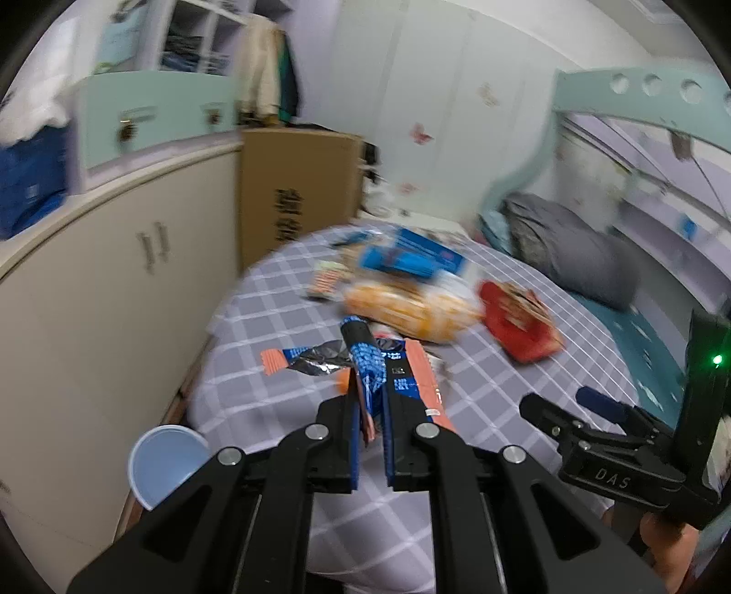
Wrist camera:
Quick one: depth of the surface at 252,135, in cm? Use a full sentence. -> The camera sees the surface at 252,135 at a depth of 83 cm.
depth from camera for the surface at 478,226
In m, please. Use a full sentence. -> Looking through the camera, the surface at 478,226 is about 1.67 m away.
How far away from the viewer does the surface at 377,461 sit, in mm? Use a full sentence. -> In camera coordinates, the surface at 377,461 has a depth of 172 mm.
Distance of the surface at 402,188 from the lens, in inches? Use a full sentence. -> The surface at 402,188 sits 64 in from the camera.
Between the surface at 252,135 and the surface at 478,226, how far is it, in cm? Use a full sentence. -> The surface at 478,226 and the surface at 252,135 sit about 141 cm from each other.
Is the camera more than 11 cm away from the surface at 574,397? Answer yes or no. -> yes
